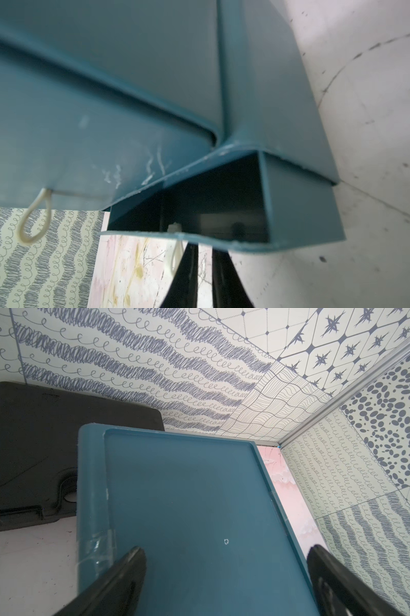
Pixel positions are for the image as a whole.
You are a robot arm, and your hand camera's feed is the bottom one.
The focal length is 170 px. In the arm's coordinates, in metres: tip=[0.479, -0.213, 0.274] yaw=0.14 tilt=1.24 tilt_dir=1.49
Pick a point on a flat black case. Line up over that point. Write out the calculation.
Flat black case: pixel (51, 441)
Where the gripper would land: (198, 567)
Offset right in the picture ~ -0.172 m
Offset up in the picture ~ 0.148 m
Picture right, in the arm's axes = (cos(yaw), sin(yaw)) = (cos(0.14), sin(0.14)) = (0.990, 0.140)
Picture up, in the arm's axes = (-sin(yaw), cos(yaw)) = (-0.140, 0.990)
Move = offset right * picture right + offset up * picture up = -0.172 * (0.990, 0.140) + 0.148 * (-0.140, 0.990) = (-0.191, 0.122) m
Goal = tip + move = (0.479, -0.213) + (-0.191, 0.122) = (0.288, -0.091) m
Distance to move = sqrt((-0.191)**2 + 0.122**2) = 0.227 m
Lined up before moving (within 0.02 m)? 0.227 >= 0.02, so no
